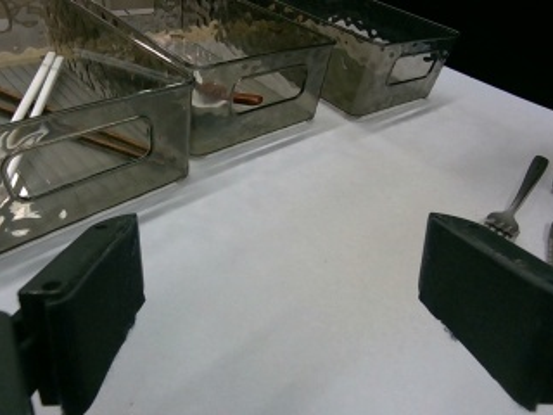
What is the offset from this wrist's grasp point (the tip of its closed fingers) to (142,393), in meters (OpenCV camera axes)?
(-0.062, 0.076, 0.050)

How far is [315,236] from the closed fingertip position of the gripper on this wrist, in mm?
147

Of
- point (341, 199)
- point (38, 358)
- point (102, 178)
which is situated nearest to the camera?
point (38, 358)

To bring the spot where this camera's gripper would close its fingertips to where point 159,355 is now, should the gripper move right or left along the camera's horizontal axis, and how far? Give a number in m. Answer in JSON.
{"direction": "left", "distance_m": 0.059}

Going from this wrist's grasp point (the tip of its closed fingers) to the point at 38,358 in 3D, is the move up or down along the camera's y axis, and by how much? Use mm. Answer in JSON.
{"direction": "down", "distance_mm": 18}

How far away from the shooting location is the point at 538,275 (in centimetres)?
7.1

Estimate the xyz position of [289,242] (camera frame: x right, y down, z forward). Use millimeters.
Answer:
(8, 23, 250)

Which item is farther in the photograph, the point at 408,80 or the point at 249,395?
the point at 408,80

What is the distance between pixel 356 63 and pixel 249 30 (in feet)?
0.427

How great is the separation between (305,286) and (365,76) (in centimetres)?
23.3

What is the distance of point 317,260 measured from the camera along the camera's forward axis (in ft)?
0.797

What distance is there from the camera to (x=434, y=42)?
15.75 inches

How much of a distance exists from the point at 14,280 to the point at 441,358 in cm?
23.3

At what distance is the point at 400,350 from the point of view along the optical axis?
0.206 metres

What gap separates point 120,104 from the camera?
7.93 inches

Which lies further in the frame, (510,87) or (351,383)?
(510,87)

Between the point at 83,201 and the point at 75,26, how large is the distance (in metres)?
0.207

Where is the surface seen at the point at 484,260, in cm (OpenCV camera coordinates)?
(4.3, 1.1, 8.0)

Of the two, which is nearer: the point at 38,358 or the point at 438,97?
the point at 38,358

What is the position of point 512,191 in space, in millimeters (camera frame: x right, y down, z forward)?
(210, -15, 347)

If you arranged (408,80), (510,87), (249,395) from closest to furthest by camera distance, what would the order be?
(249,395) → (408,80) → (510,87)

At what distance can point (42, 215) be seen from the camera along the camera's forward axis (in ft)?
0.668

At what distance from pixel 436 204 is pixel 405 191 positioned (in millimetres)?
26

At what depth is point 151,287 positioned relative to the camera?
20.4 centimetres

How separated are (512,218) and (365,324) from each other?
0.574 ft

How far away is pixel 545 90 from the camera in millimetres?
600

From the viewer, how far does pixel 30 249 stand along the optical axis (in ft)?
0.677
